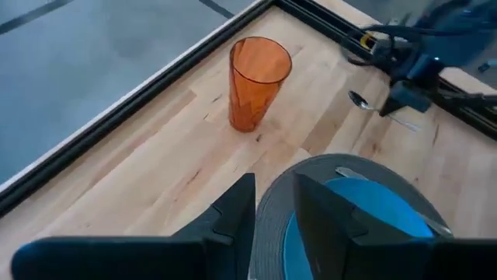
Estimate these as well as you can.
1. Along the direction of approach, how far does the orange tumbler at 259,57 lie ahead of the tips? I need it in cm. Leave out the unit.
33.0
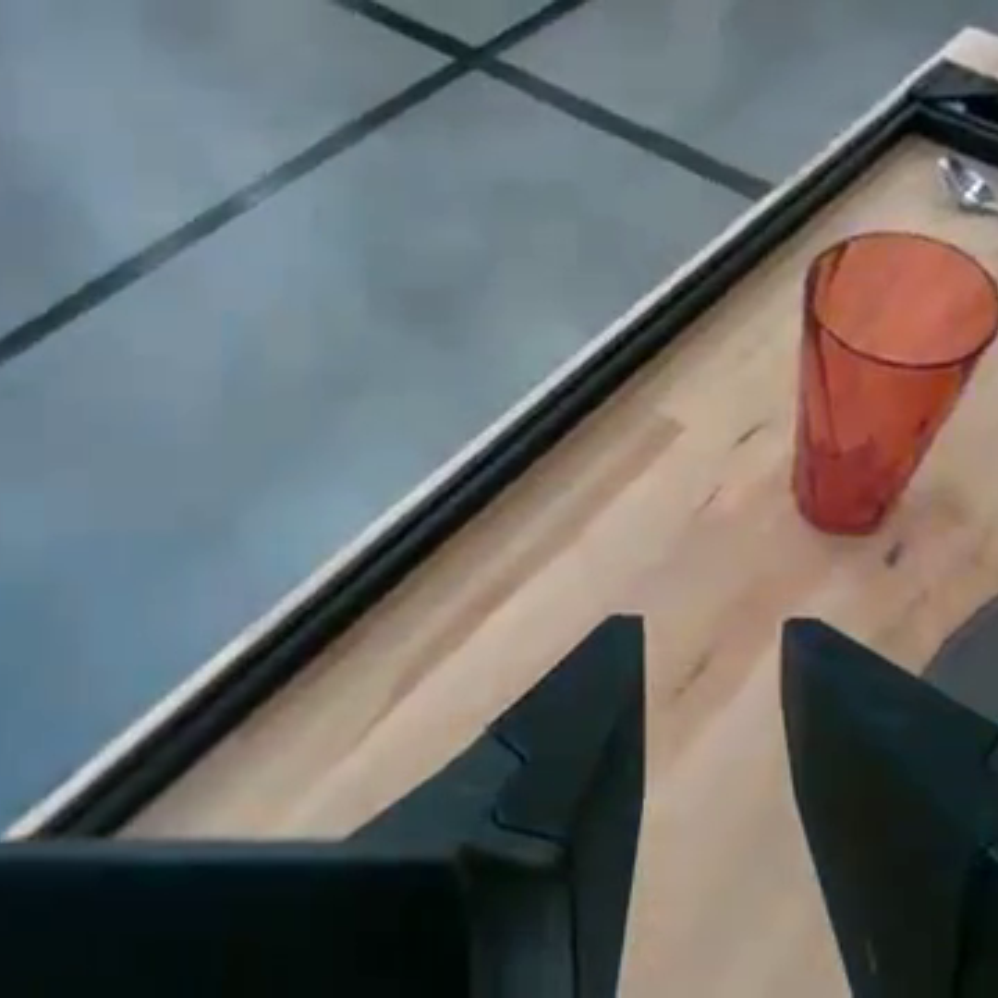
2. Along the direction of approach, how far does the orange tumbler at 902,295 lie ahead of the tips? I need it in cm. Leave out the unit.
37.4
